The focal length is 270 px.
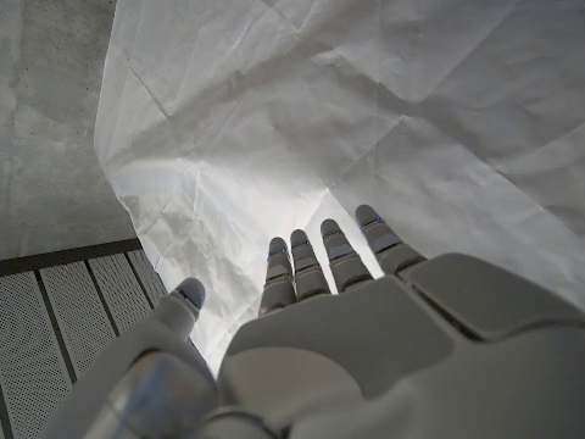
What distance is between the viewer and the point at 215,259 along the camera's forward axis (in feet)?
1.783

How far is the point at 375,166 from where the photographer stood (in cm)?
33.8

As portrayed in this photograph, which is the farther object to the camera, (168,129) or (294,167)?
(168,129)

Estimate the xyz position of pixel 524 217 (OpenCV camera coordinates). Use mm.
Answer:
(215, -1, 278)

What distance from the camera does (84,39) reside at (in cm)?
78.5

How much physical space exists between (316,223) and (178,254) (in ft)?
1.227

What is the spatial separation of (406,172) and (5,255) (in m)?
1.518

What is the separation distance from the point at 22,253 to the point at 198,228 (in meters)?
1.096

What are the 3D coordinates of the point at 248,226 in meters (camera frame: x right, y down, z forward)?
(-0.081, 0.011, 0.473)

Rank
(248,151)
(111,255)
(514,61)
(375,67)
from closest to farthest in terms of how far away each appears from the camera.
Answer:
(514,61), (375,67), (248,151), (111,255)

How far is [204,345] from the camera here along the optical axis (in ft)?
1.818

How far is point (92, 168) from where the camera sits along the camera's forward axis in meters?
1.047

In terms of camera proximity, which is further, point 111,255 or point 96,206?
point 111,255

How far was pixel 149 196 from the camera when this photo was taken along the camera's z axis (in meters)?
0.696

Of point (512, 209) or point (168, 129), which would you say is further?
point (168, 129)

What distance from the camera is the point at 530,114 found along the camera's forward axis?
292 mm

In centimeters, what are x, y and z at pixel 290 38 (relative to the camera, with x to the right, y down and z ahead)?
(-0.6, -27.2, 45.3)

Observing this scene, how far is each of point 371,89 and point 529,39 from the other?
15.2 cm

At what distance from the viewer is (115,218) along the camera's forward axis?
129.7cm

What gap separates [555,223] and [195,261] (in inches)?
21.49

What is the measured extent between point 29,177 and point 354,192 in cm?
119.5

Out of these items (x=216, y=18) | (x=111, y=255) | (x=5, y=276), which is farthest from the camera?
(x=111, y=255)

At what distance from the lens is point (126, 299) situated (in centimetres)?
123.2
